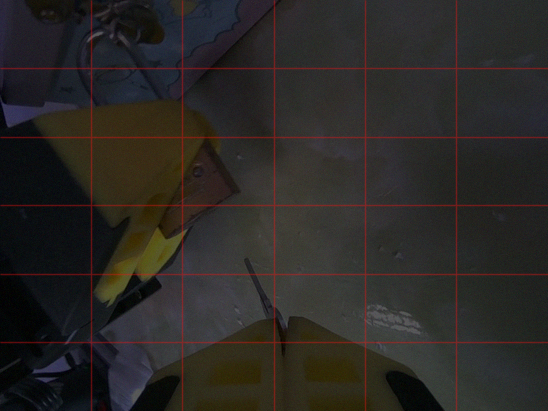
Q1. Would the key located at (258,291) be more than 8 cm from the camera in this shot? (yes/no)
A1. Yes.

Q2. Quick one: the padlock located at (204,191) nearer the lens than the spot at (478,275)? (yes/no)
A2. No.

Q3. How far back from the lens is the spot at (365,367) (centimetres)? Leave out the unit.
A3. 6.5

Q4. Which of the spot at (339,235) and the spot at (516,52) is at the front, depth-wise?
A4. spot at (516,52)

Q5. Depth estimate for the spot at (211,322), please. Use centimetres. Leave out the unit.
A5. 18.8

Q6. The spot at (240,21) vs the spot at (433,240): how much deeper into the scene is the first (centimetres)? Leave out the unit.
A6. 3.7

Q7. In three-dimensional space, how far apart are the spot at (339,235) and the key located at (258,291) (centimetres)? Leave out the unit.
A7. 5.0

